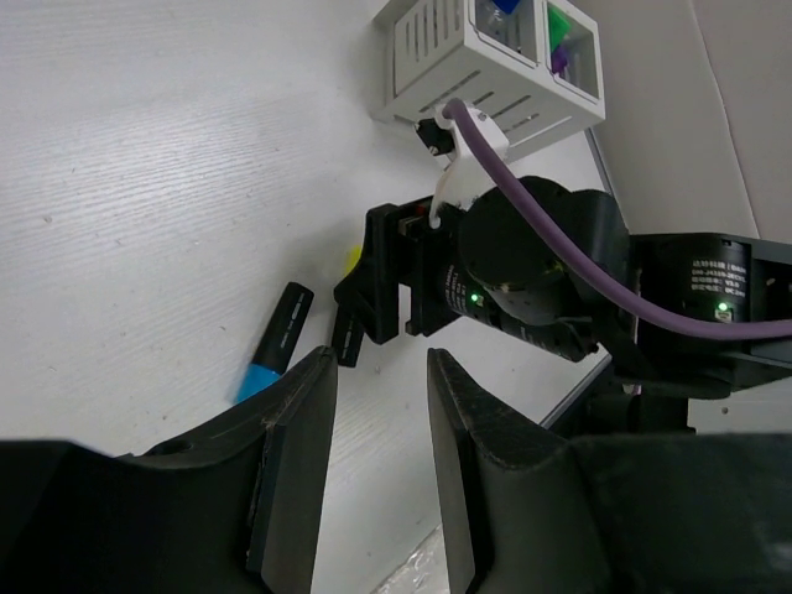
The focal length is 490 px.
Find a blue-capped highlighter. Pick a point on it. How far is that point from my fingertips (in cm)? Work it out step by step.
Where the fingertips would meet: at (380, 356), depth: about 14.9 cm
Blue-capped highlighter: at (279, 340), depth: about 36.7 cm
Ahead = object depth - fingertip depth = 36.7 - 14.9 = 21.8 cm
Right of the fingertips: about -8.6 cm
Down from the fingertips: about 1.2 cm
Straight-line distance = sqrt(ahead^2 + right^2 + down^2) = sqrt(21.8^2 + (-8.6)^2 + 1.2^2) = 23.5 cm
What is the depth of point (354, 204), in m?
0.439
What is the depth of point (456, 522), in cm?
8.1
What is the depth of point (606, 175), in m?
0.724
